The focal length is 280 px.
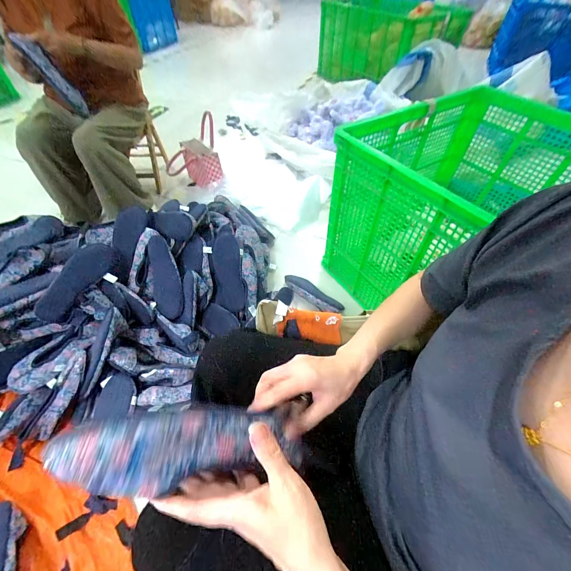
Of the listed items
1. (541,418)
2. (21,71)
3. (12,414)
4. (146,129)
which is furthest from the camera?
(146,129)

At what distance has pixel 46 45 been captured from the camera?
1.177 metres

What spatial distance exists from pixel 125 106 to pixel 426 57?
73.20 inches

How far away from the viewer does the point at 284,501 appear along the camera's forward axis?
0.759 feet

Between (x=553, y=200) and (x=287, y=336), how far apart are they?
42.2 centimetres

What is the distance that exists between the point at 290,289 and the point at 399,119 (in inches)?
25.26

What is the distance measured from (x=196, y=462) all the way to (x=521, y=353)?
275 mm

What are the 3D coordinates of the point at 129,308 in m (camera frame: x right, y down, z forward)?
(-0.496, 0.074, 0.890)

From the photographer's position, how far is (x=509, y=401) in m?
0.206

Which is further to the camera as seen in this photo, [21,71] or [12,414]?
[21,71]

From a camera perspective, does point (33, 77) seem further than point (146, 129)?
No

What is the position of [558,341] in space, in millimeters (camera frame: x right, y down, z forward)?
(179, 37, 185)

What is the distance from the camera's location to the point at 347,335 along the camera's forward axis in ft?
1.831

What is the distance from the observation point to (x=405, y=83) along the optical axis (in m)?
1.677

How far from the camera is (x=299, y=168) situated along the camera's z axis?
5.285ft

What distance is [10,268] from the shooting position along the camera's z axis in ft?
2.661

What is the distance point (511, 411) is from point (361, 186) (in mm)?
666

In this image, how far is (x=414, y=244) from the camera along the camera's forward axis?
0.700 m

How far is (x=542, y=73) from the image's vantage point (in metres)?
1.548

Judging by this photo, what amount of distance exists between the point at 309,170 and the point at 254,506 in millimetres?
1632

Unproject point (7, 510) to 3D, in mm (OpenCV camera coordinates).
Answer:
(-633, 513, 640)

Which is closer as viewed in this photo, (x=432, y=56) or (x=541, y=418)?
(x=541, y=418)

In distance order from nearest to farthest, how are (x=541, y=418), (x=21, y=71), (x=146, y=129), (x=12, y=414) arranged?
(x=541, y=418) → (x=12, y=414) → (x=21, y=71) → (x=146, y=129)
